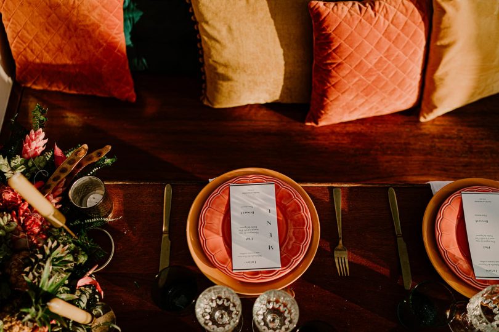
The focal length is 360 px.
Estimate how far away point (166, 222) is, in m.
0.96
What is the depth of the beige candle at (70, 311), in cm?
65.0
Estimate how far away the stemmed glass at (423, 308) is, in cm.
85.8
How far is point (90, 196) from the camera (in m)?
0.94
